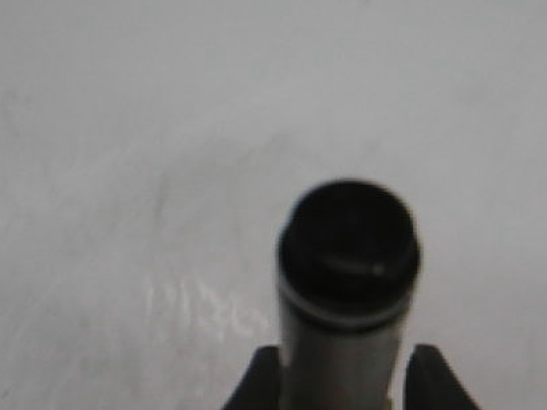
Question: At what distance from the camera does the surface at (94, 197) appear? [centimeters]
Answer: Approximately 24.1cm.

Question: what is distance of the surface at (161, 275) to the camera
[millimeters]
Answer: Somewhere near 217mm.

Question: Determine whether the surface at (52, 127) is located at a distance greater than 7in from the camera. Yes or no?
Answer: yes

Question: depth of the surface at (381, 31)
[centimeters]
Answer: Estimated at 21.4cm.

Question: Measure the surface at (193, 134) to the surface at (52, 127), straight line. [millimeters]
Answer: About 63mm, straight-line.

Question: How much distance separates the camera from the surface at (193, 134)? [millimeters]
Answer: The depth is 232mm.

